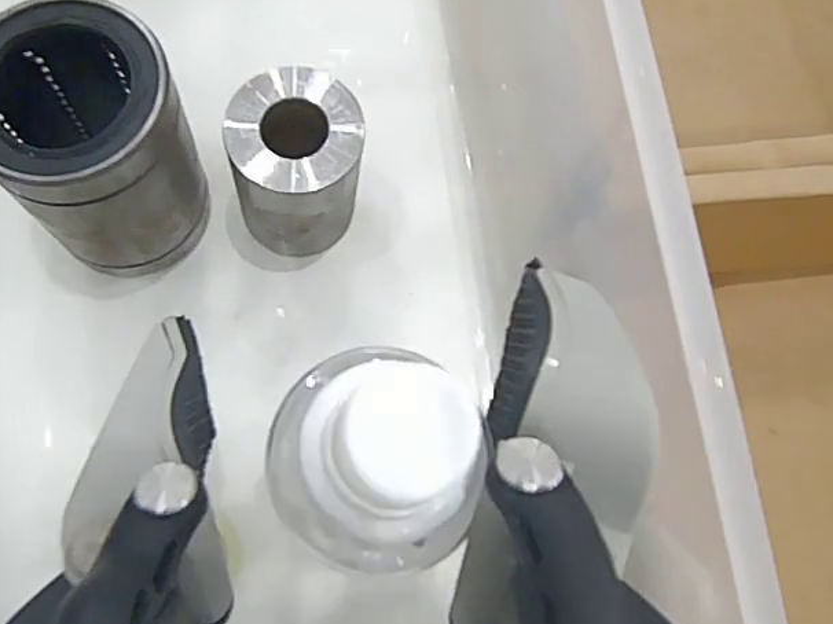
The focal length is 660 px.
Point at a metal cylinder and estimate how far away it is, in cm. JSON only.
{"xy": [68, 103], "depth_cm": 18.8}
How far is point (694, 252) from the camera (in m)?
0.124
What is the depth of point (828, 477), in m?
0.212
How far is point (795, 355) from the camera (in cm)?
22.2
